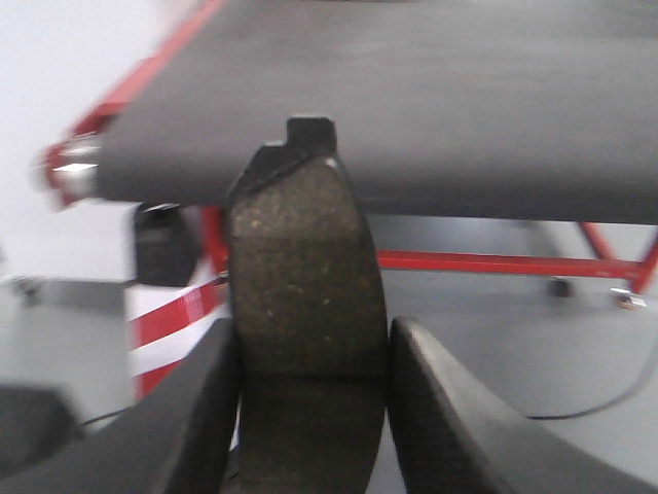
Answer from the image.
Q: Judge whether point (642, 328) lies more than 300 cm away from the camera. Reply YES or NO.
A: NO
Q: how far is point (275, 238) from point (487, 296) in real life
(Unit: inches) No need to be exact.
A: 66 in or so.
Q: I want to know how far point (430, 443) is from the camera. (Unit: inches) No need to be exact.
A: Its depth is about 4 in.
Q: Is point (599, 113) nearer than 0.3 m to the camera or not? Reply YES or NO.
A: NO
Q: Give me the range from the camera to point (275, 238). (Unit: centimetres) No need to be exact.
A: Its depth is about 11 cm.
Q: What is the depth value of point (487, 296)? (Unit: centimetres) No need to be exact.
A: Close to 166 cm.
